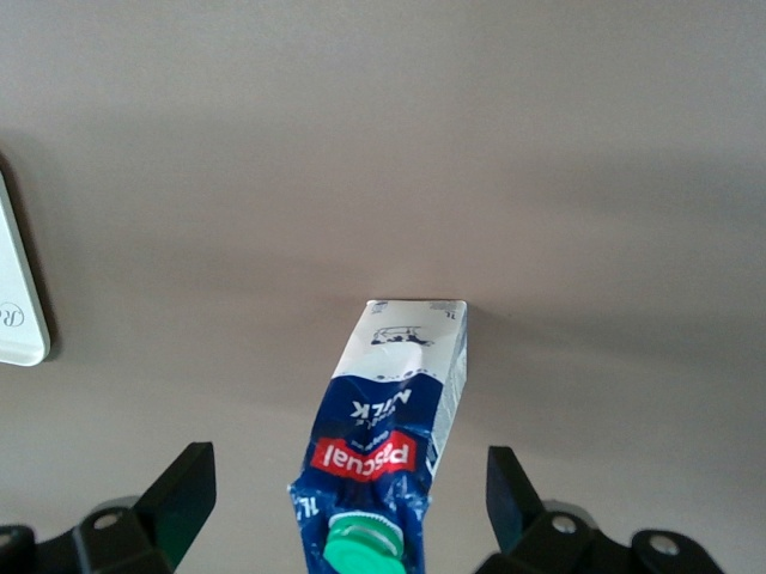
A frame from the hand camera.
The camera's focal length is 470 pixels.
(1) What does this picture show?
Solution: A blue and white Pascual milk carton with a green cap lies on a plain greyish surface between two black gripper fingers, with part of a white object at the left edge.
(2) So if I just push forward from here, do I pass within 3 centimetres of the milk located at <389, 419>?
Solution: yes
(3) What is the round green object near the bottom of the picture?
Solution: A carton's cap
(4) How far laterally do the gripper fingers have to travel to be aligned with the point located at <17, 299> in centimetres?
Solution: left 33.6
